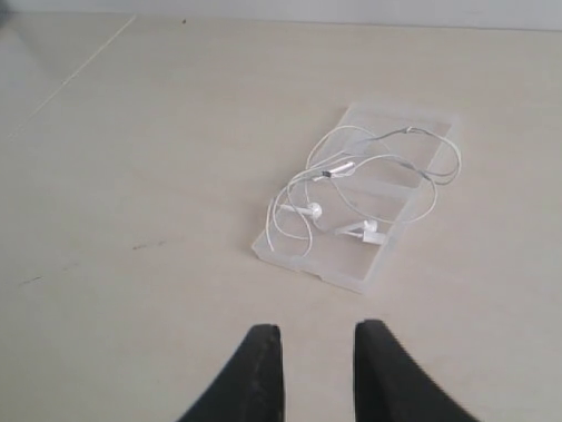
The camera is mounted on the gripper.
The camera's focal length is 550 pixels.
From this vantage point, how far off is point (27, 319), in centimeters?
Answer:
About 53.3 centimeters.
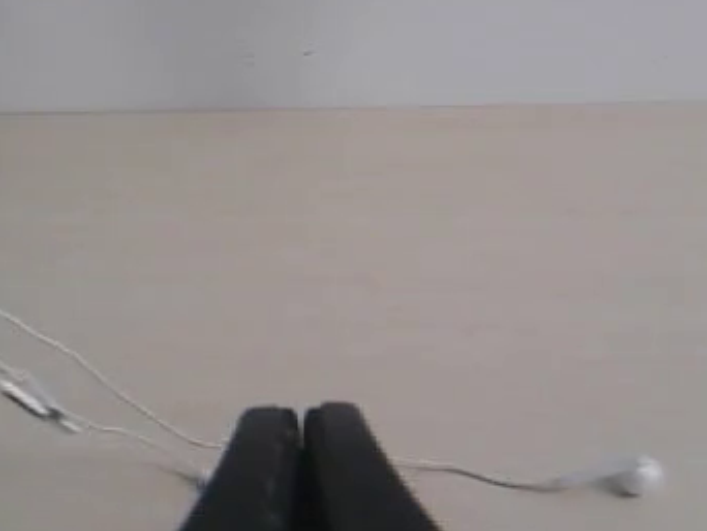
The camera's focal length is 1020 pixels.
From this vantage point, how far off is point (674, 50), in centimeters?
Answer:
About 71.3 centimeters.
